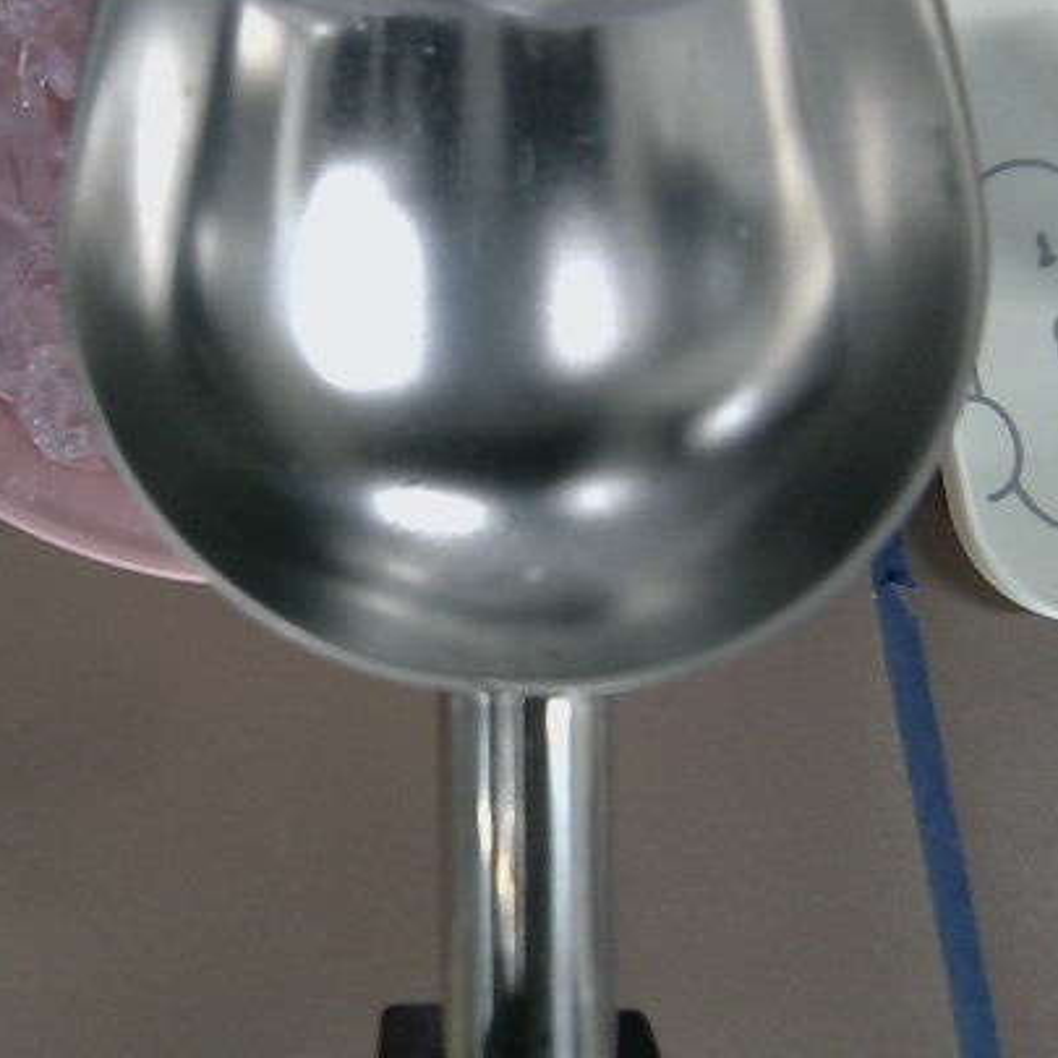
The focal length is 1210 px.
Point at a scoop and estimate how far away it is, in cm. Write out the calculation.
Pixel: (523, 325)
Opposite edges: (118, 449), (946, 422)
Span in the image = sqrt((946 - 118)^2 + (449 - 422)^2) = 828 px
True span ≈ 8.7 cm
Distance = focal length * true span / span in the image = 1210 * 8.7 / 828 = 12.7 cm
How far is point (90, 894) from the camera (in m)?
0.287
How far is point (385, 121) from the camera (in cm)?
14.4
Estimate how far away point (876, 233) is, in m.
0.134
